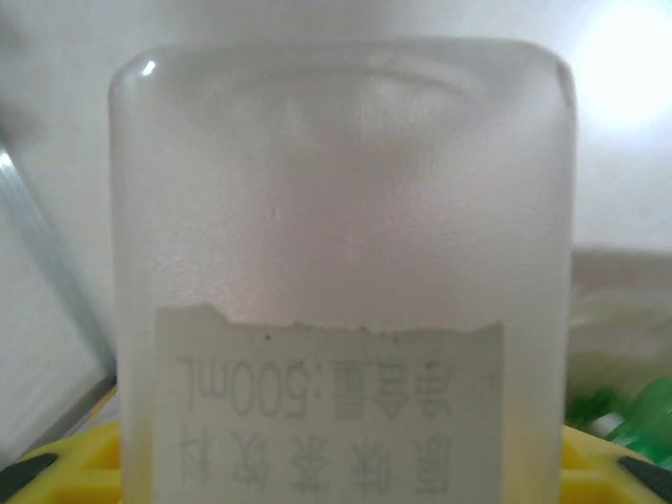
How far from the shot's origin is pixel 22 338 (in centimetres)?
70.3

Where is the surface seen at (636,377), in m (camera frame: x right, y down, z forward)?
(0.260, 0.106, 0.354)

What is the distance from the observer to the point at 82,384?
0.812m

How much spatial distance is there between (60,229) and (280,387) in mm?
813

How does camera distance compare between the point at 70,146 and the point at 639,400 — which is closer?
the point at 639,400

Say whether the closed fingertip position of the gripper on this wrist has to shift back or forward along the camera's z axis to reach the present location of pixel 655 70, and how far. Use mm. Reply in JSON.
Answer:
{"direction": "forward", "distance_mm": 216}

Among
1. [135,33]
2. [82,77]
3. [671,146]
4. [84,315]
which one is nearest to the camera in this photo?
[671,146]

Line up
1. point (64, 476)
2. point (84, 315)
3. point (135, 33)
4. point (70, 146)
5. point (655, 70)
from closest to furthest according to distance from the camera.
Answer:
point (64, 476)
point (655, 70)
point (135, 33)
point (70, 146)
point (84, 315)

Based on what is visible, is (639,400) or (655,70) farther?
(639,400)

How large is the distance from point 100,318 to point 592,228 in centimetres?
83.0

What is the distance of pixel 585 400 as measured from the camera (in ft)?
1.268

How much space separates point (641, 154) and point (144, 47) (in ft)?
1.654

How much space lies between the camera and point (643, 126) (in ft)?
1.087

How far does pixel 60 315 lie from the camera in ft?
2.498

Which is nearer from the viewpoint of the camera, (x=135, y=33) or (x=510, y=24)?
(x=510, y=24)

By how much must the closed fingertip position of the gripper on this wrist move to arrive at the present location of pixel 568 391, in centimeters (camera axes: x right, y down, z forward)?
(21.8, 9.2, 29.2)

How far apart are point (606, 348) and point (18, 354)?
855 millimetres

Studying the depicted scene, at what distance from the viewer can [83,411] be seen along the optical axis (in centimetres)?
79.9

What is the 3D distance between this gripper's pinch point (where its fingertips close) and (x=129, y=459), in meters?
0.045

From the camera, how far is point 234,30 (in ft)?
1.343

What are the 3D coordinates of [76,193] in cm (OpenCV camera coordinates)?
(-40.1, -9.5, 63.3)

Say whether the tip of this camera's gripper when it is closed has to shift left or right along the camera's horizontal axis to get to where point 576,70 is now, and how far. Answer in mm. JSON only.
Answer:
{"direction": "right", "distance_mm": 190}

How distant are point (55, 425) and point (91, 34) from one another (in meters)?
0.686

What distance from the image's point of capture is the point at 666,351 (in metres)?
0.335

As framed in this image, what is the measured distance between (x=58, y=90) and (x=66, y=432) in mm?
592

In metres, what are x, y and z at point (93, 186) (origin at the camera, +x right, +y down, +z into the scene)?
(-0.358, -0.102, 0.607)

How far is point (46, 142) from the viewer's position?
598 mm
